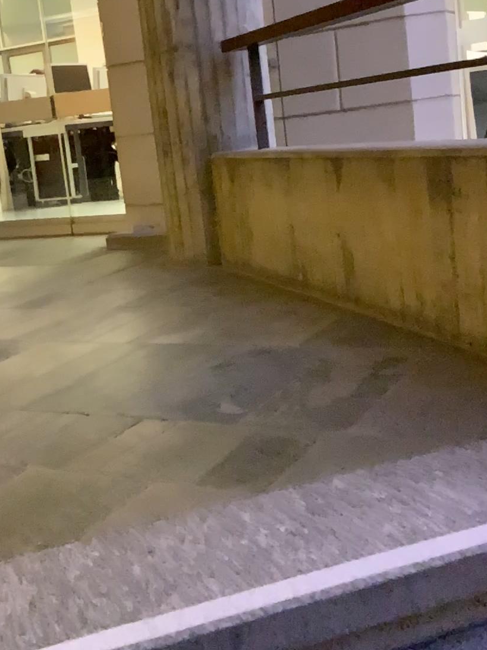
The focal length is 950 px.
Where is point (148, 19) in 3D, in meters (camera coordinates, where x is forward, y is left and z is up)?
(3.98, 0.40, 1.31)

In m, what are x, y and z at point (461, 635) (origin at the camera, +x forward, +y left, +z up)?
(1.48, -0.32, -0.46)

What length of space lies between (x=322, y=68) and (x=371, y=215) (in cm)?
183

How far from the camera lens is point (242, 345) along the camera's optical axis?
8.94ft

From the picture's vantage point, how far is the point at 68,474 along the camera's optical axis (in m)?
1.87

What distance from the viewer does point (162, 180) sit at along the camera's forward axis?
423 centimetres

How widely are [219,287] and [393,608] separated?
226cm

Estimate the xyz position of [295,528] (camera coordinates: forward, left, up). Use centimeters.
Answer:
(155, -8, -32)

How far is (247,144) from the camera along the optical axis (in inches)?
154

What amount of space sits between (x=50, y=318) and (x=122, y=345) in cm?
59

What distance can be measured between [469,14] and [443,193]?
2.89 metres

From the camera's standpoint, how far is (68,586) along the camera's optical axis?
1430 mm

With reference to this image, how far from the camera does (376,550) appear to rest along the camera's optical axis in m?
1.44

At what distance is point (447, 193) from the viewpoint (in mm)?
2396

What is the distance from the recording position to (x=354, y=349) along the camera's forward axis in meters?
2.56

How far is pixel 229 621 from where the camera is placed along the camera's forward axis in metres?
1.32
